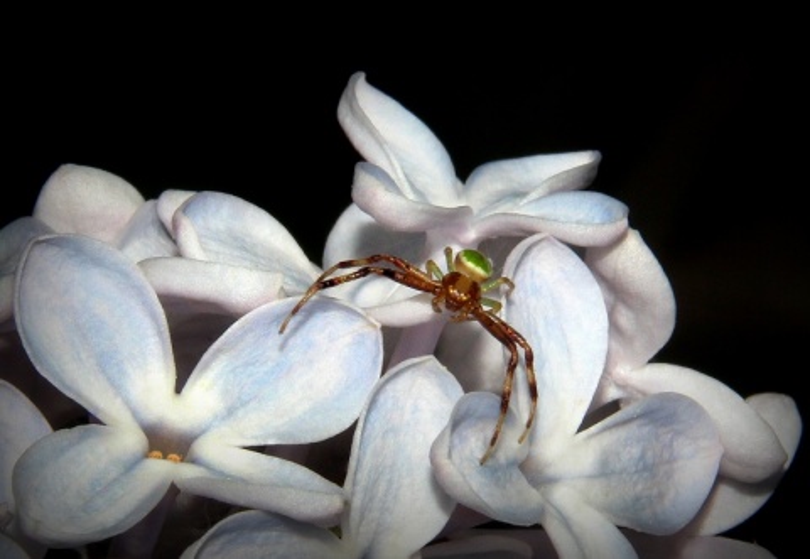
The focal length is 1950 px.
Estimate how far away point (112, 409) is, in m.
0.097
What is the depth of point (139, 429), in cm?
9.8
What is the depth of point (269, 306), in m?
0.096
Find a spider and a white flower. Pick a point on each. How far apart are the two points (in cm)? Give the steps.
Spider: at (454, 301), depth ≈ 10.3 cm
White flower: at (189, 424), depth ≈ 9.9 cm
Gap in the image plane ≈ 1.5 cm
Depth gap = 10.3 − 9.9 = 0.4 cm
Total distance = √(gap in the image plane² + depth gap²) = √(1.5² + 0.4²) = 1.6 cm
